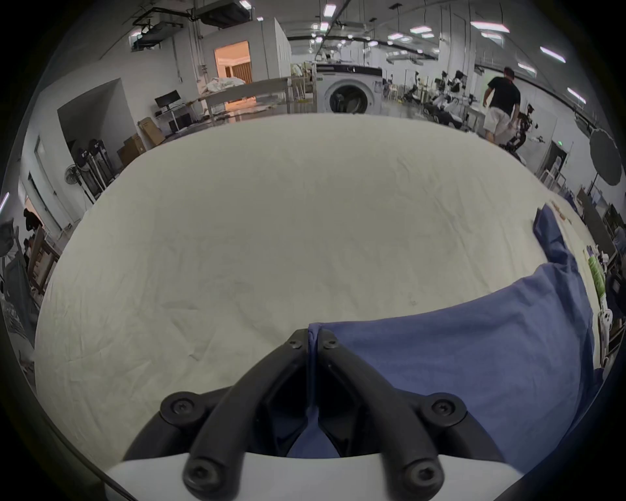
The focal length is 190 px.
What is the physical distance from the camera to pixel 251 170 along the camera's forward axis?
283 millimetres

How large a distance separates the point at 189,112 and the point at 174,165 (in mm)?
6004

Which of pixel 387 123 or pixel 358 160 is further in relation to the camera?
pixel 387 123

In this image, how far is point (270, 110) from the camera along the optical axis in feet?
11.401

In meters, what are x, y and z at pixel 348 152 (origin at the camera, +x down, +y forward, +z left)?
(-0.185, 0.314, -0.066)

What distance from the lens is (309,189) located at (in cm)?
23.9

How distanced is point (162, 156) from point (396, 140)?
72.9 centimetres

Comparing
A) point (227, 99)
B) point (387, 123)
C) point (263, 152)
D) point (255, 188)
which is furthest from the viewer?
point (227, 99)

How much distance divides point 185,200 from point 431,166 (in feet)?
1.482

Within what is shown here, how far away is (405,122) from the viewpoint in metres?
0.518

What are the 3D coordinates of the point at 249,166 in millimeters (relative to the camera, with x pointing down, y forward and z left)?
(-150, 294, 113)

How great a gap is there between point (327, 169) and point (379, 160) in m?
0.105

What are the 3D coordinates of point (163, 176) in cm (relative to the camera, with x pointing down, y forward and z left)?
(-17.8, 32.4, 36.0)

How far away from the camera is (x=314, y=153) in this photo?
1.034 ft

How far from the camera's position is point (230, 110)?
412.6 centimetres

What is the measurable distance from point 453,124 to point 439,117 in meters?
0.394

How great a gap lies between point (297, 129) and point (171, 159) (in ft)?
1.243

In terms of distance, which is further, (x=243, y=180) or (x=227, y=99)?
(x=227, y=99)

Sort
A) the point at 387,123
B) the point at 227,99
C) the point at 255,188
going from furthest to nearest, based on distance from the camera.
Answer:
the point at 227,99 → the point at 387,123 → the point at 255,188

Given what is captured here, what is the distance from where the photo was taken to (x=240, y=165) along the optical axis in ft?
0.985

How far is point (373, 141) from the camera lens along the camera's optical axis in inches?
14.10

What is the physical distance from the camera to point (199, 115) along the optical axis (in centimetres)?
391.5
